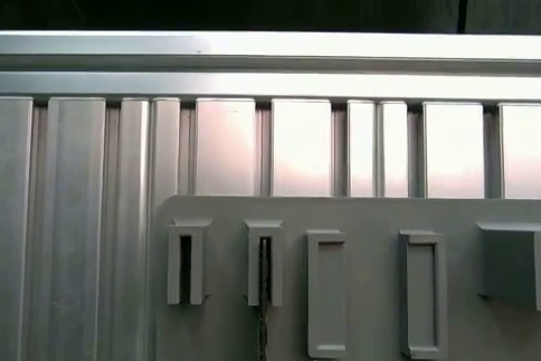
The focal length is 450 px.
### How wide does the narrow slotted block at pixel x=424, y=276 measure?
2.0 cm

